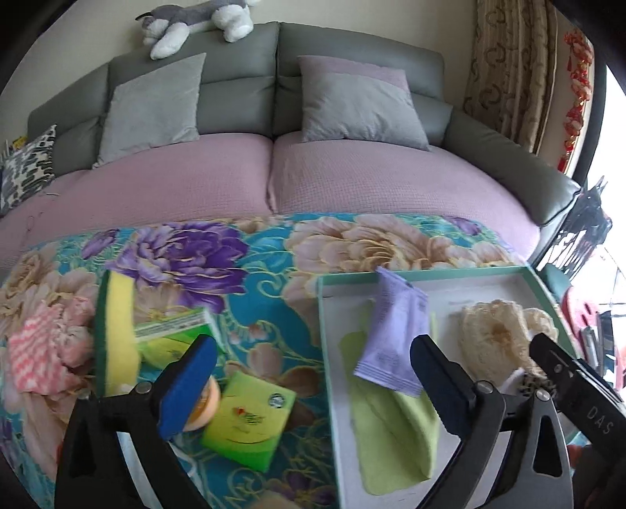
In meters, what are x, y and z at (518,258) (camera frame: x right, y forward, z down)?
(0.355, 0.299, -0.020)

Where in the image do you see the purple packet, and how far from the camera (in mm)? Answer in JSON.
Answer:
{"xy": [395, 341], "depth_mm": 165}

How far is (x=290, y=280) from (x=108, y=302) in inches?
6.82

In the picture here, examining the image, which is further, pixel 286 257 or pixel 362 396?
pixel 286 257

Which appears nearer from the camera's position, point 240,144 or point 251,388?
point 251,388

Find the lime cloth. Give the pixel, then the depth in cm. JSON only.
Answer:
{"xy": [391, 423], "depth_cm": 14.5}

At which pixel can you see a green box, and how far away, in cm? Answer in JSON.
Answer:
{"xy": [172, 333], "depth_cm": 14.4}

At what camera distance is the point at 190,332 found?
0.487 feet

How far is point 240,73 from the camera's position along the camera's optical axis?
0.642 m

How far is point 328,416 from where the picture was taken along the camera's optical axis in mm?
155

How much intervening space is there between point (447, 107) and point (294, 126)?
71.2 centimetres

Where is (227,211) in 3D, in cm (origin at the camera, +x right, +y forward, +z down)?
(-13.7, 36.3, -9.4)

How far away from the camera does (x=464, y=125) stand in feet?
2.421

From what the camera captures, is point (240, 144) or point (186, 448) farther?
point (240, 144)

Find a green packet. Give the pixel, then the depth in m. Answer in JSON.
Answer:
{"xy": [250, 423], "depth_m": 0.129}

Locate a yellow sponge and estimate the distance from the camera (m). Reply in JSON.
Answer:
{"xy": [115, 337], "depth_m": 0.115}

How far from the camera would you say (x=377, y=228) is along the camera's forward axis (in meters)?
0.319

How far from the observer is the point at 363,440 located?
0.455 feet

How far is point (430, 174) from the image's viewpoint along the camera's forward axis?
491mm

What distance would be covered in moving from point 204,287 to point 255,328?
7.3cm

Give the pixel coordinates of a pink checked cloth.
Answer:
(35,352)

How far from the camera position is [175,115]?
538 mm

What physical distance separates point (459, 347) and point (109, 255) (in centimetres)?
43.4
